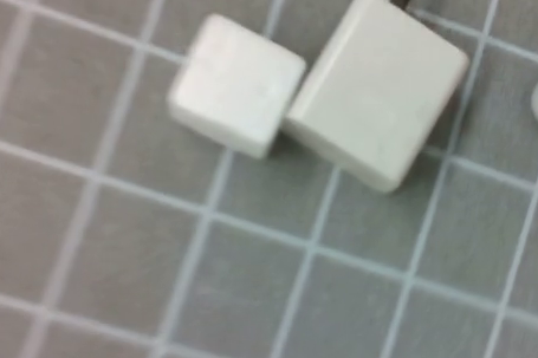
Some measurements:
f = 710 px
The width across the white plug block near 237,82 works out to 3.5 centimetres.
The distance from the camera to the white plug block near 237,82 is 23.6 centimetres.
